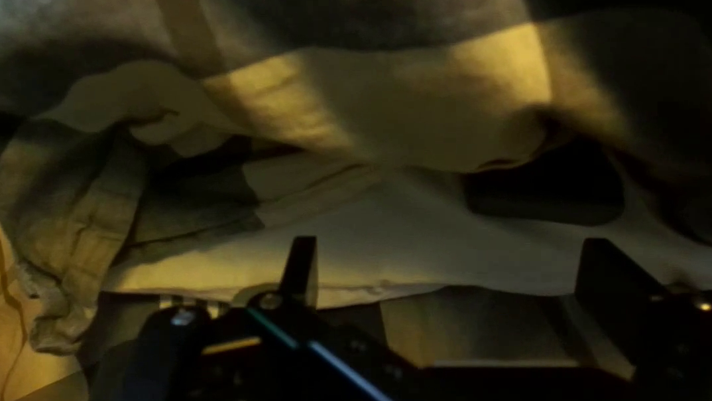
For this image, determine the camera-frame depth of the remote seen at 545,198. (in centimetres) Somewhere near 16.8 centimetres.
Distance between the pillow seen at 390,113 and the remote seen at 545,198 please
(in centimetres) My estimate is 8.4 centimetres.
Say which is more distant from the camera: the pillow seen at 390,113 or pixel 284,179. Pixel 284,179, it's more distant.
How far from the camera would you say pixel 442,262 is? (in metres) That's 0.203 metres.
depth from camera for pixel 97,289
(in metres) About 0.173 metres.
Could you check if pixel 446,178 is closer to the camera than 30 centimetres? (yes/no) yes
